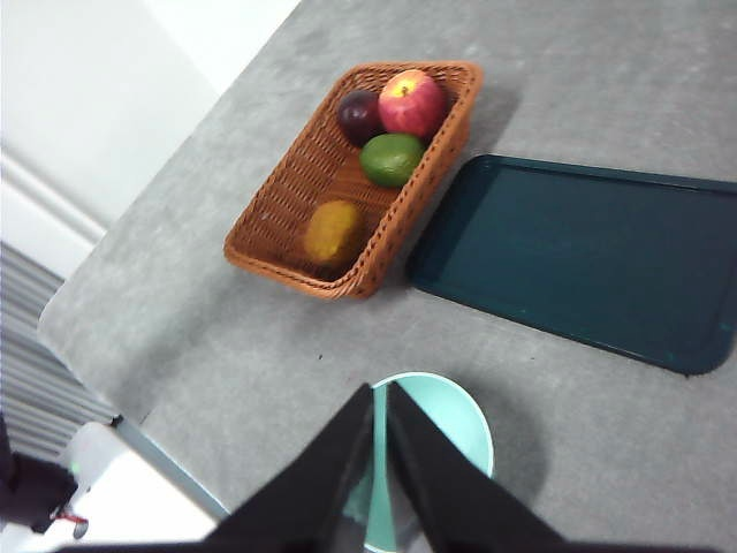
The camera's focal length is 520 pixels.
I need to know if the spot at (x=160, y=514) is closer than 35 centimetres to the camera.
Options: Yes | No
No
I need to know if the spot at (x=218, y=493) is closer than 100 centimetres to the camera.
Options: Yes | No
Yes
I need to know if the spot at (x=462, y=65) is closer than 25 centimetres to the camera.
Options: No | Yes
No
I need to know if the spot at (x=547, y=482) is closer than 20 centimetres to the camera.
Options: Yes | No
No
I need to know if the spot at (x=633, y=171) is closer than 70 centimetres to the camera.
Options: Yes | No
Yes
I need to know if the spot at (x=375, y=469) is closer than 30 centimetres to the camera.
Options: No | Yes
Yes
